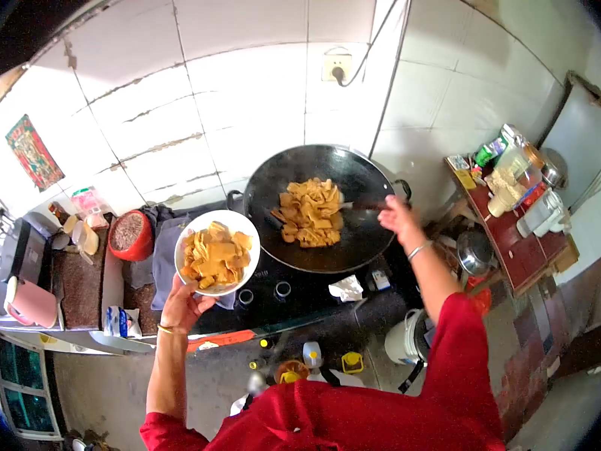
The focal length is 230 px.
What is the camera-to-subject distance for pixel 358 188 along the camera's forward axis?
717 millimetres

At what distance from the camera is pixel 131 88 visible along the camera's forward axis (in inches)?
16.29

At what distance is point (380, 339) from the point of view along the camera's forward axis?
1.138 metres

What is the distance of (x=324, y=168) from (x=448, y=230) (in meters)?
1.317

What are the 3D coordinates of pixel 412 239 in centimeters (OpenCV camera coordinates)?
(22.4, 2.9, 43.2)

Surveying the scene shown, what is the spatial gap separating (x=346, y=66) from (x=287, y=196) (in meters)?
0.451

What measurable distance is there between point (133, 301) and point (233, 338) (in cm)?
57.9

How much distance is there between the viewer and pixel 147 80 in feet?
1.376

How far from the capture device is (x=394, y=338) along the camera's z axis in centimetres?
113.2

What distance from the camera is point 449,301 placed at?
0.311 metres

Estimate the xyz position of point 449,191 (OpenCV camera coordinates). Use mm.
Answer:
(876, -197, 1160)

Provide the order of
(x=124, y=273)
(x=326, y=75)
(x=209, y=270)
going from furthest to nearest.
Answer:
(x=124, y=273)
(x=326, y=75)
(x=209, y=270)

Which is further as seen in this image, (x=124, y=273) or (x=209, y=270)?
(x=124, y=273)

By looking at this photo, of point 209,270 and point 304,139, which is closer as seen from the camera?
point 209,270

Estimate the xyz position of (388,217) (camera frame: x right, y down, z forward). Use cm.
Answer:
(21.3, -2.0, 53.7)

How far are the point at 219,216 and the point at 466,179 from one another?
955 millimetres

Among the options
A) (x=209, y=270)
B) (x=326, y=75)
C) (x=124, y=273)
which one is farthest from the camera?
(x=124, y=273)

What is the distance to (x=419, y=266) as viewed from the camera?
40.4cm

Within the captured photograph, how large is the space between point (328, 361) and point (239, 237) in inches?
40.29

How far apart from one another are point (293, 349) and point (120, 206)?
3.623 feet

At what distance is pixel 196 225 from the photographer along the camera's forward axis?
0.485 metres

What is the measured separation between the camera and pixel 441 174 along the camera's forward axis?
108.6cm
